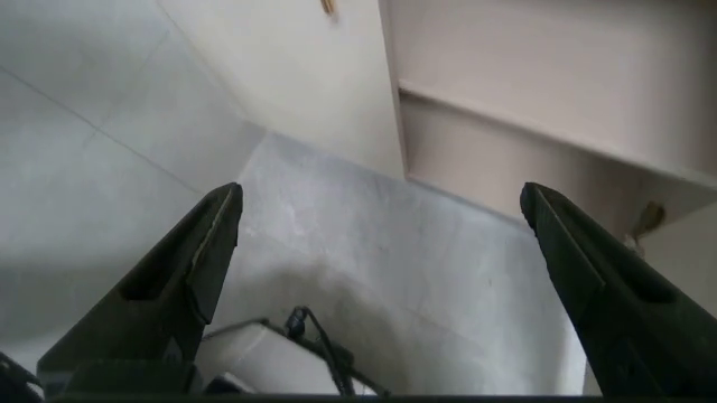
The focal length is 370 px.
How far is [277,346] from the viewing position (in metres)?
0.575

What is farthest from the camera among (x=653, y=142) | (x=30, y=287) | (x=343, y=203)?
(x=343, y=203)

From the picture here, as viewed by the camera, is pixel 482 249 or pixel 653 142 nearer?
pixel 653 142

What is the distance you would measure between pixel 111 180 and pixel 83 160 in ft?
0.204

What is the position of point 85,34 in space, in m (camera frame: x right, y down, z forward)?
(-0.389, -0.236, 0.514)

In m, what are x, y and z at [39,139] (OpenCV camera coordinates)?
(-0.461, -0.087, 0.522)

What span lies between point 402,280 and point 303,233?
10.06 inches

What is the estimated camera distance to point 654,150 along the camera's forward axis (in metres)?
0.423

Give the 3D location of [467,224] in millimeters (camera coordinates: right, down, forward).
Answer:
(238, 54, 797)

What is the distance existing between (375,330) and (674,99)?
0.633 meters

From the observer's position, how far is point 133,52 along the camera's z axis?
579mm

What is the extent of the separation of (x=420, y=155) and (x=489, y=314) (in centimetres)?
35.9

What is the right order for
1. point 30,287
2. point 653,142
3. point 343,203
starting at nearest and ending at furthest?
point 653,142
point 30,287
point 343,203

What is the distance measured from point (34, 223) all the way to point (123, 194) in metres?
0.138

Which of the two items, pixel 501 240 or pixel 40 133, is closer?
pixel 40 133

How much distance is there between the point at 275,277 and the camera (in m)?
0.850

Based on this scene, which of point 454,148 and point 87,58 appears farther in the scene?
point 454,148

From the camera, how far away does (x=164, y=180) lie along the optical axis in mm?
736

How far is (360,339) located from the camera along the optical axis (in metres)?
0.784

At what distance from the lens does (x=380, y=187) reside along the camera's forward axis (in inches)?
33.43

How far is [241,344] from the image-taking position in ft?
1.917

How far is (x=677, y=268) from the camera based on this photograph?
45.6 cm

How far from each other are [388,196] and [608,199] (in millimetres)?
429
